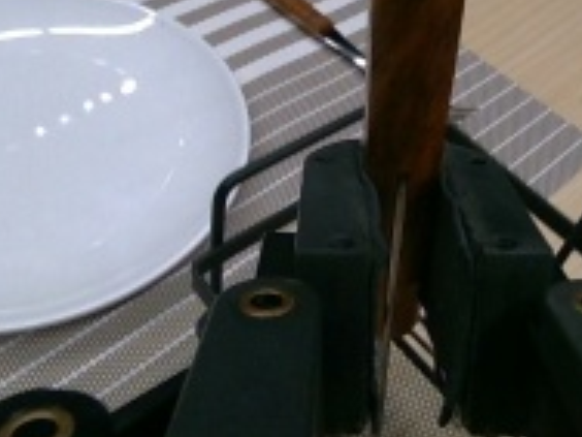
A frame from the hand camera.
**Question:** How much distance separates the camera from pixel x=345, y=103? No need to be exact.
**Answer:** It's roughly 358 millimetres from the lens.

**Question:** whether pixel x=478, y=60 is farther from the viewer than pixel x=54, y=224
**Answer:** Yep.

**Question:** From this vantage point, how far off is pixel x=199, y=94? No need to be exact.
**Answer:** 337 millimetres.

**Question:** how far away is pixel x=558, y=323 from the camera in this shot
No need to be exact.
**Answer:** 68 millimetres or so.

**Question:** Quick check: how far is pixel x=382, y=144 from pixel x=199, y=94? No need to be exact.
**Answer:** Somewhere around 260 millimetres.

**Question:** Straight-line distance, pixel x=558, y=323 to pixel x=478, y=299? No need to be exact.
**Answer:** Looks like 11 millimetres.

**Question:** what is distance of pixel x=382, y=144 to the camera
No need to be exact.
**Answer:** Looks like 89 millimetres.

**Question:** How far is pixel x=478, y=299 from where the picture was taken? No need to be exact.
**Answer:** Close to 77 millimetres.

